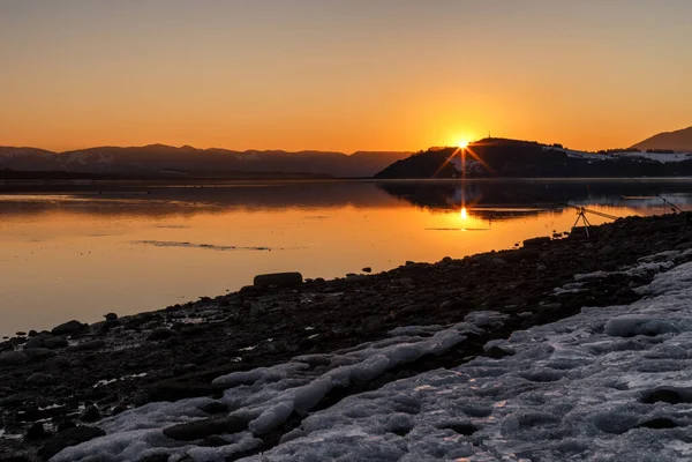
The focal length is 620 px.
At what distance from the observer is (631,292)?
1336 cm

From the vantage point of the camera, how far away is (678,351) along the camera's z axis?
8.65 metres

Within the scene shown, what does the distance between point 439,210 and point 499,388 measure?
63244mm

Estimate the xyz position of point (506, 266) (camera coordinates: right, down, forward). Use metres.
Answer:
(5.99, 1.31, 23.00)

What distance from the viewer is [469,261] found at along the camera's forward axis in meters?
26.1

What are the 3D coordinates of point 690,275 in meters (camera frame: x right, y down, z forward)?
(7.70, 0.99, 13.81)

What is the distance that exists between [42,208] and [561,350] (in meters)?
74.0

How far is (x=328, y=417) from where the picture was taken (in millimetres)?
7918

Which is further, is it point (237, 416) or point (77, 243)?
point (77, 243)

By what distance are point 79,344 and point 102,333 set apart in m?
1.45

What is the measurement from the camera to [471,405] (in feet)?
25.5

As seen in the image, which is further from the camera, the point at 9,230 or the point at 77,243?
the point at 9,230

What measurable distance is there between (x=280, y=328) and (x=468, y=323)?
17.9 feet

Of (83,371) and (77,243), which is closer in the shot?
(83,371)

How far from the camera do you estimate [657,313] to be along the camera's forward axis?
10.6 metres

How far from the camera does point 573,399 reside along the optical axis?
749cm

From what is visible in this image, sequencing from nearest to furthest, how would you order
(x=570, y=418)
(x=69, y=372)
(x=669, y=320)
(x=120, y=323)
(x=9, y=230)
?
1. (x=570, y=418)
2. (x=669, y=320)
3. (x=69, y=372)
4. (x=120, y=323)
5. (x=9, y=230)

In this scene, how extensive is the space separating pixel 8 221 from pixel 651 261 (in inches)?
2117

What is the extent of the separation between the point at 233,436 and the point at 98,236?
1533 inches

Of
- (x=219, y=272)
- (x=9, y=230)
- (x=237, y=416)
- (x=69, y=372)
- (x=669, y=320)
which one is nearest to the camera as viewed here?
(x=237, y=416)

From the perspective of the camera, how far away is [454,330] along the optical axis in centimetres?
1171

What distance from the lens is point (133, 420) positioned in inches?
348

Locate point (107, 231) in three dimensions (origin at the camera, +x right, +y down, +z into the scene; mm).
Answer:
(-17889, 43, 46375)
